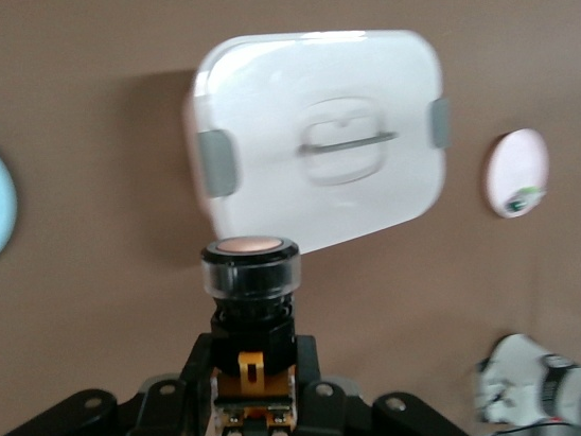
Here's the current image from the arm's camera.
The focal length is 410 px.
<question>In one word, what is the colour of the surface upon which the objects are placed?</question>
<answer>Brown</answer>
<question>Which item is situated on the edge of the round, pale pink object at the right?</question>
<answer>A small green and white item</answer>
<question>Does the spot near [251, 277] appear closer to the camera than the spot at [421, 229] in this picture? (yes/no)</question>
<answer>yes</answer>
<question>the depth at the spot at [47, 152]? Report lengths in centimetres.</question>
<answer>46 centimetres</answer>
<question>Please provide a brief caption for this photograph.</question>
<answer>Robot gripper near a white lidded container</answer>
